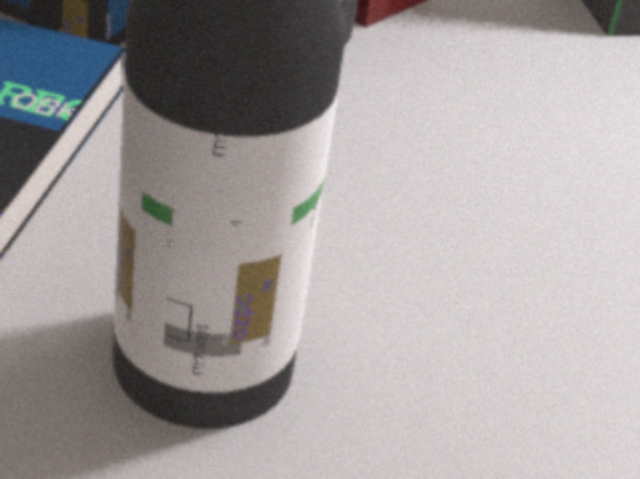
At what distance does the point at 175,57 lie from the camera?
29.0cm

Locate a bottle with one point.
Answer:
(227, 121)

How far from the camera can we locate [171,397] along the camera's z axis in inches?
14.04

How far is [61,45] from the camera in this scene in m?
0.473

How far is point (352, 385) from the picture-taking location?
383 mm

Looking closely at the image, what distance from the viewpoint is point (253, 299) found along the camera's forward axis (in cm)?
33.5
